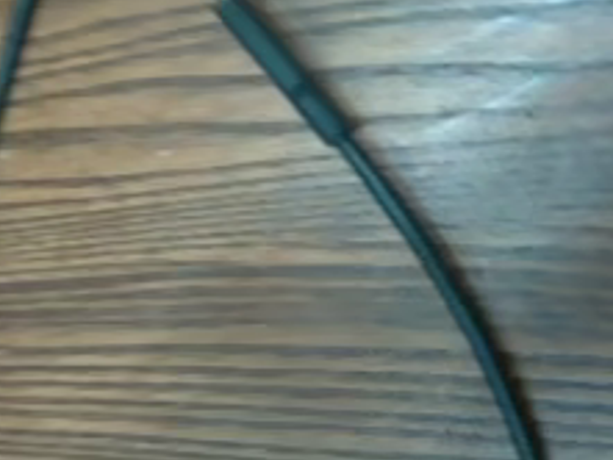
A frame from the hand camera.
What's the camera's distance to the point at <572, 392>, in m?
Around 0.172 meters.
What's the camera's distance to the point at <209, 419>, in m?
Around 0.193 meters.
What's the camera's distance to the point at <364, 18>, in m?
Around 0.175 meters.
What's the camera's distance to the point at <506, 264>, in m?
Around 0.172 meters.
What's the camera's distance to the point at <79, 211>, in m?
Around 0.197 meters.
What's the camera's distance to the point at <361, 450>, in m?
Around 0.184 meters.
